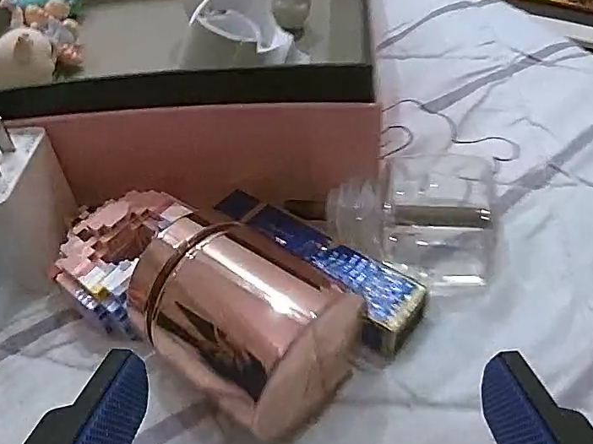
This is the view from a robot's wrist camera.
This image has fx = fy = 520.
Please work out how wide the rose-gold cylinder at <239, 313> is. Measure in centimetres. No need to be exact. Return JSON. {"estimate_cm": 4}
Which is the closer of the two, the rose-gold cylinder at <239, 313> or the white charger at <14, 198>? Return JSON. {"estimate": "rose-gold cylinder"}
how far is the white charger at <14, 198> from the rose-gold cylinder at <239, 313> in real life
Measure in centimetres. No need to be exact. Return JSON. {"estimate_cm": 9}
